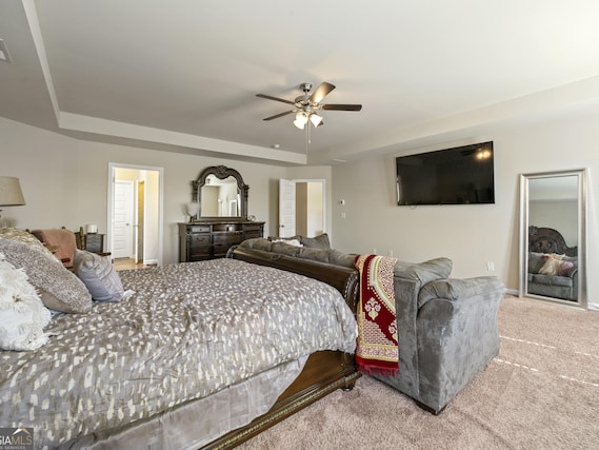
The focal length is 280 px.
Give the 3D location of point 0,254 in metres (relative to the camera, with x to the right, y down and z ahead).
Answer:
(-1.26, 0.13, 1.22)

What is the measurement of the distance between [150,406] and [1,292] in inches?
26.9

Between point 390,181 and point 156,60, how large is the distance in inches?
178

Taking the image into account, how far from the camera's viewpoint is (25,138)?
386 cm

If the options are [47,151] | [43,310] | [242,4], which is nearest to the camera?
[43,310]

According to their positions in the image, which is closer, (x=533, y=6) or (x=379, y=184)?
(x=533, y=6)

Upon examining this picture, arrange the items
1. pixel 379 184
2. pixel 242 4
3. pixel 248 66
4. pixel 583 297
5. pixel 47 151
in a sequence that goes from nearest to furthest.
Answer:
pixel 242 4 → pixel 248 66 → pixel 583 297 → pixel 47 151 → pixel 379 184

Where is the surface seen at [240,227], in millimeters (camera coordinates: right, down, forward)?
(-1250, 46, 6081)

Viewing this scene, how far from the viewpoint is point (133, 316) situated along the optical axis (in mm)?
1354

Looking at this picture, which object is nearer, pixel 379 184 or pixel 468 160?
pixel 468 160

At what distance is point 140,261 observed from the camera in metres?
6.86

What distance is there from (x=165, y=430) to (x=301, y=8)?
8.60ft

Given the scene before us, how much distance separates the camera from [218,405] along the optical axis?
1328 millimetres

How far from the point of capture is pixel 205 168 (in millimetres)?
5986

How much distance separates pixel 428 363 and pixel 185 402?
1.34 m

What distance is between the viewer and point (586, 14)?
210 centimetres

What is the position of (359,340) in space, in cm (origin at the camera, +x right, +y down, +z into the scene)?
(41, 79, 193)

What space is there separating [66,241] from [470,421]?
453 centimetres

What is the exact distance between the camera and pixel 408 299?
69.0 inches

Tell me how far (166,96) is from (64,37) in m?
1.17

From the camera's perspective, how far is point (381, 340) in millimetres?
1844

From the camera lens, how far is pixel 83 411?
1.00 metres

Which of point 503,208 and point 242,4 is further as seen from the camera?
point 503,208
